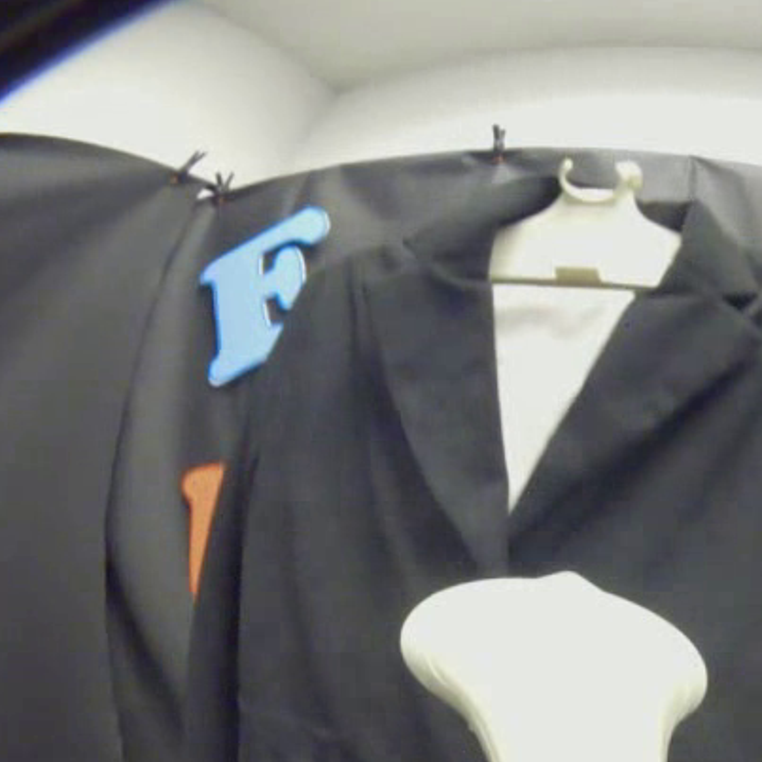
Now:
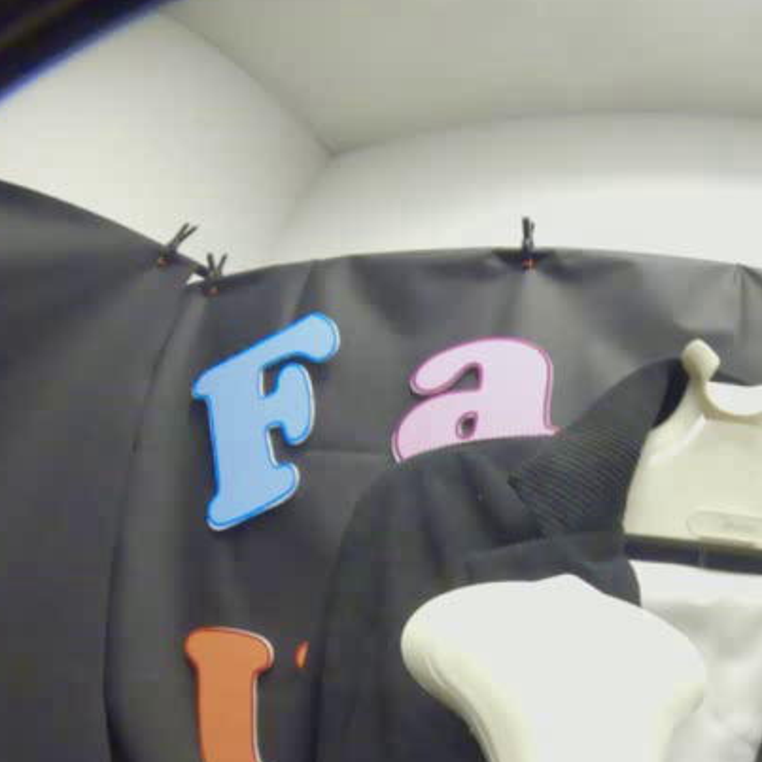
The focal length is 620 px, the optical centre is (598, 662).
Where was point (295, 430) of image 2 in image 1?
[288, 298]
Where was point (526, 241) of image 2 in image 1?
[497, 143]
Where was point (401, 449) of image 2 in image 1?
hidden
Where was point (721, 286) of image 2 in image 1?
[672, 171]
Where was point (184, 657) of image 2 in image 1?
[180, 495]
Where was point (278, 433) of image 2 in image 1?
[273, 302]
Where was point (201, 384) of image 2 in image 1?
[208, 272]
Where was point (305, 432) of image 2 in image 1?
[296, 298]
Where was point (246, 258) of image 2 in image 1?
[251, 174]
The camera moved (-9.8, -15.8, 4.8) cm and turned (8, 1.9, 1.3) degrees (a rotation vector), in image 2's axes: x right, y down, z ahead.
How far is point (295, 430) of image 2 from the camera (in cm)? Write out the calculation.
In image 1: (288, 298)
Lens distortion: too large to triangulate
Estimated depth ≈ 71.2 cm
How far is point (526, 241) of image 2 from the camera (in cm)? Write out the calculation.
In image 1: (497, 143)
Lens distortion: too large to triangulate
Estimated depth ≈ 69.8 cm
